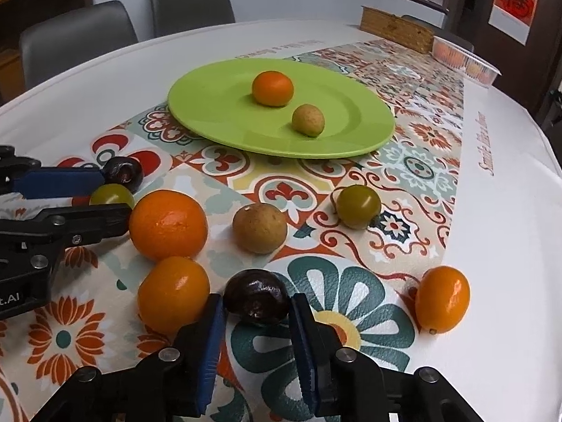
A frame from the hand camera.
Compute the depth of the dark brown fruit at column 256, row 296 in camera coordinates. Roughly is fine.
About 11 centimeters from the camera.

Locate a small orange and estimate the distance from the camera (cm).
column 443, row 299, 12 centimeters

